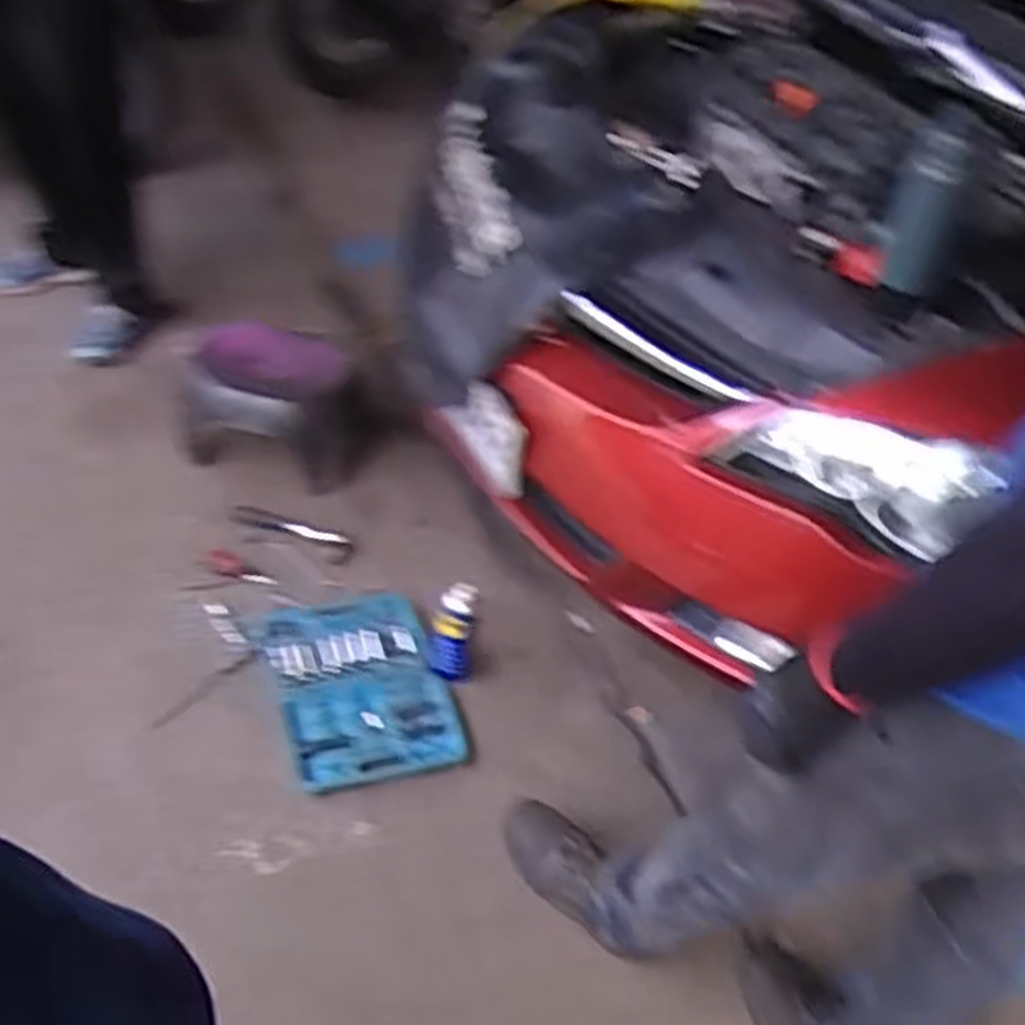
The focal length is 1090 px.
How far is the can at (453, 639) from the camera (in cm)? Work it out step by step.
Opposite edges: (458, 582), (451, 682)
True size: about 17.4 cm
Apparent size = sqrt((458 - 451)^2 + (682 - 582)^2) = 100 px
Distance = focal length * true size / apparent size = 1090 * 17.4 / 100 = 189.7 cm
